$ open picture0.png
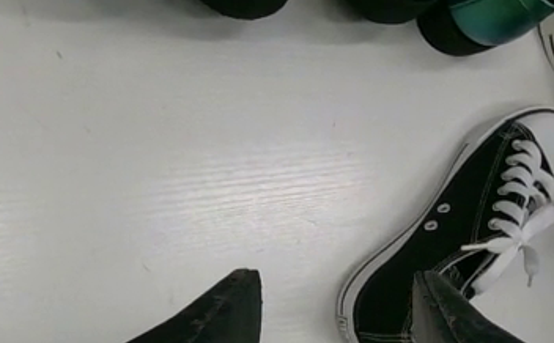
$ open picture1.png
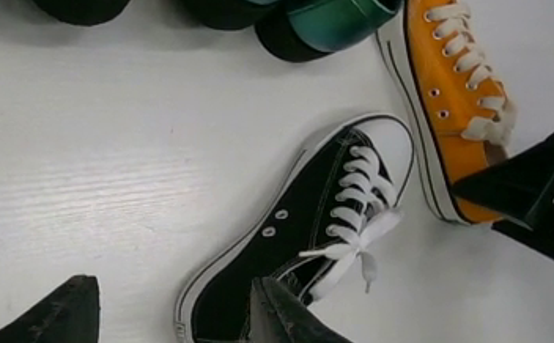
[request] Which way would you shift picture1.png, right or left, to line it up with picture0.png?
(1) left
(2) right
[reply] (2) right
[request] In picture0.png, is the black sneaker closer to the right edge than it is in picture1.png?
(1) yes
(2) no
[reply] (1) yes
